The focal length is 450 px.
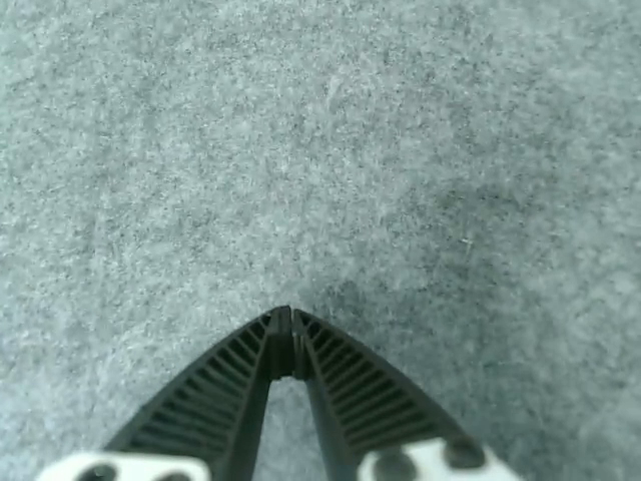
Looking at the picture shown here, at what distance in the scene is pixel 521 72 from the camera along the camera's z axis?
0.18 metres

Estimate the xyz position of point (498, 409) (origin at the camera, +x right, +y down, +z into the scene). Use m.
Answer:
(0.057, 0.053, 0.144)

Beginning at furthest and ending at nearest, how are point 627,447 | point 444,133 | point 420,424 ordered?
point 444,133 → point 627,447 → point 420,424

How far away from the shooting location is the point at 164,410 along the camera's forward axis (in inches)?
3.48

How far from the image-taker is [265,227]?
0.17 meters

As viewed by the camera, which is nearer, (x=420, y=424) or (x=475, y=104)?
(x=420, y=424)

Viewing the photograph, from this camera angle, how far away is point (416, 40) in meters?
0.19

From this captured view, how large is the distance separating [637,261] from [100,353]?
18.8cm

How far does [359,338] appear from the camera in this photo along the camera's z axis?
6.05 inches

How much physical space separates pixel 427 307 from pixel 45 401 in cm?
13.5

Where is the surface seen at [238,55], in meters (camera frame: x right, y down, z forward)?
(-0.033, -0.078, 0.190)

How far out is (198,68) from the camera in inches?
7.45

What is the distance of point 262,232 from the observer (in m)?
0.17

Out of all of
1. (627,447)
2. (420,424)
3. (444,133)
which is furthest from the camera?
(444,133)

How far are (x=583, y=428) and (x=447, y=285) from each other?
0.195 ft

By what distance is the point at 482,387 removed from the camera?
0.15 m

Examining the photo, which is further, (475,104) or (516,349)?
(475,104)

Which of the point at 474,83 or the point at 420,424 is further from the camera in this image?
the point at 474,83

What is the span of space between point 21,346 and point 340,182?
129 millimetres

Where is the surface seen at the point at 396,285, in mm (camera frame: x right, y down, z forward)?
(27, 15, 158)

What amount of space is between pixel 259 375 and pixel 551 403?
0.319 feet

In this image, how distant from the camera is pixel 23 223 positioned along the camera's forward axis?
175 mm

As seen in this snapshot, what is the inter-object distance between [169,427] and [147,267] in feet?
0.30
